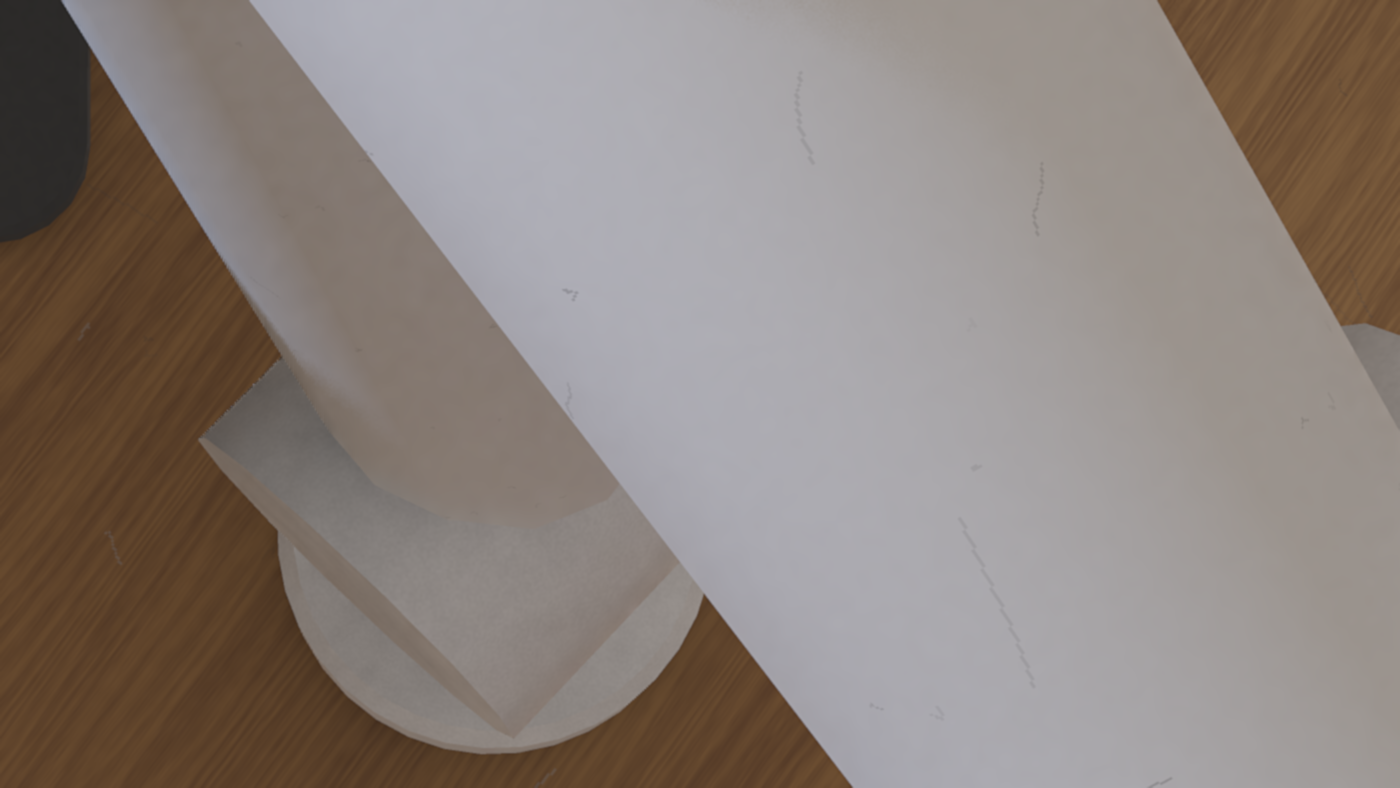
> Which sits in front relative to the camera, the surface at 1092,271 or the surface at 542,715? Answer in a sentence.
The closer one is the surface at 1092,271.
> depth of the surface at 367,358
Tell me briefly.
40.3 cm, roughly.
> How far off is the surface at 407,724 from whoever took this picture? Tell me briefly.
Maybe 66.8 cm.
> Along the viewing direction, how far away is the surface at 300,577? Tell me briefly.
Somewhere near 66.9 cm.
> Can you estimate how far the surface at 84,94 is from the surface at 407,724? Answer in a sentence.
It's about 18.8 cm.
